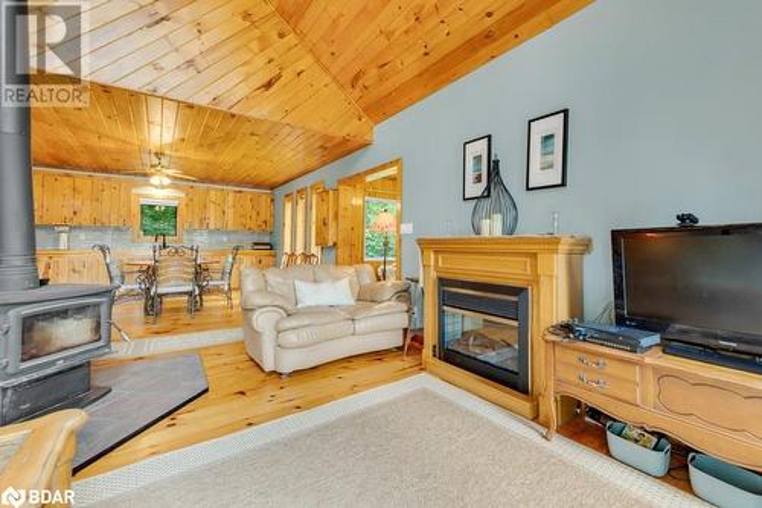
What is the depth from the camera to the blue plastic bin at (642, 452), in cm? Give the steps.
Edges: (606, 438), (670, 461)
Real size across the line of sight ≈ 33.6 cm
Apparent size = √((670 - 606)² + (461 - 438)²) = 68 px
Focal length ≈ 340 px
Depth = focal length · real size / apparent size = 340 · 33.6 / 68 = 168.0 cm
